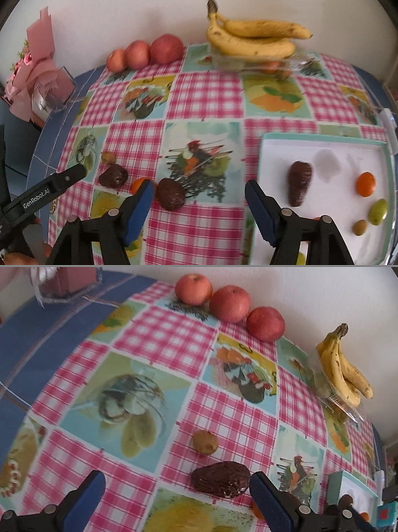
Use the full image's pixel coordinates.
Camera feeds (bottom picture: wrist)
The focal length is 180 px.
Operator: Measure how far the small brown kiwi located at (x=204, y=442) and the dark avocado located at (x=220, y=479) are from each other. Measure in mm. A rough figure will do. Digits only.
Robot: 39
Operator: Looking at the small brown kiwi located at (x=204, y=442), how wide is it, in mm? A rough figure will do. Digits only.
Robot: 28
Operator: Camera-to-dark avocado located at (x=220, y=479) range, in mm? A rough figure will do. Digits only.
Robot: 146
